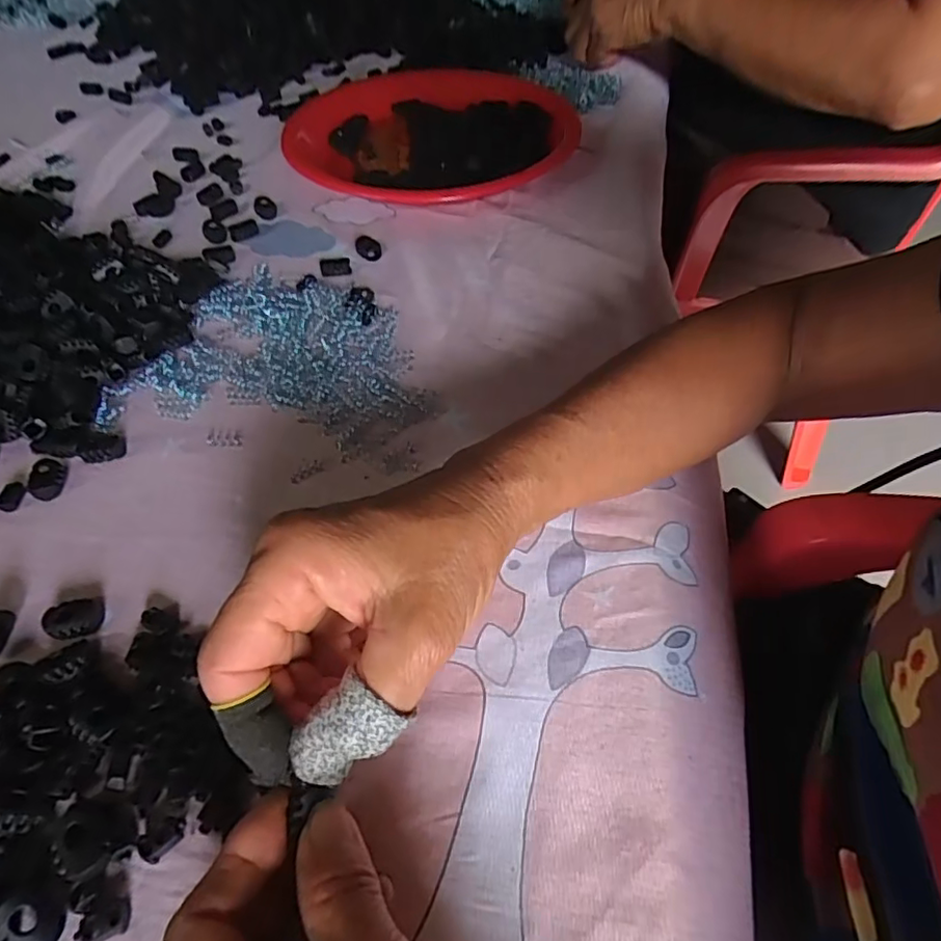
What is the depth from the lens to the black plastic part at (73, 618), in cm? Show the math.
Edges: (41, 625), (105, 612)
Real size parallel to the image plane: about 2.9 cm
Apparent size = sqrt((105 - 41)^2 + (625 - 612)^2) = 65 px
Focal length: about 600 px
Depth = focal length * real size / apparent size = 600 * 2.9 / 65 = 26.8 cm
